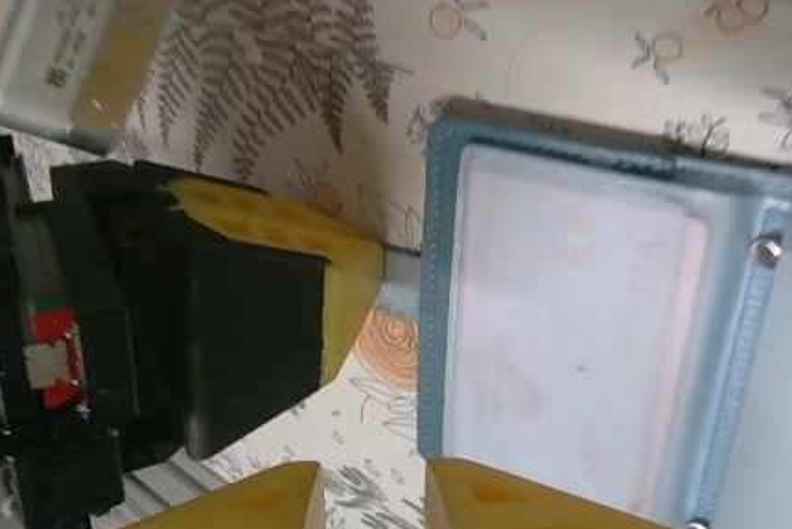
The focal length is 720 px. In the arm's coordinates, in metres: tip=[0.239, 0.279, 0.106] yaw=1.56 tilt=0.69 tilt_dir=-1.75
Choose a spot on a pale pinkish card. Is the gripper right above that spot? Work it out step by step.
Pale pinkish card: pixel (564, 310)
Where the gripper would land: (617, 278)
Gap right in the picture ≈ -0.012 m
Gap up in the picture ≈ -0.011 m
Picture right, in the arm's axes = (cos(yaw), sin(yaw)) = (cos(1.56), sin(1.56)) = (0.011, 1.000)
Picture up, in the arm's axes = (-sin(yaw), cos(yaw)) = (-1.000, 0.011)
Move = gap right * picture right + gap up * picture up = -0.012 * (0.011, 1.000) + (-0.011) * (-1.000, 0.011) = (0.011, -0.012) m
New position = tip + move = (0.239, 0.279) + (0.011, -0.012) = (0.250, 0.267) m
Length of the move = sqrt(0.011^2 + (-0.012)^2) = 0.016 m
Lined up (within 0.02 m)? 0.016 < 0.02, so yes
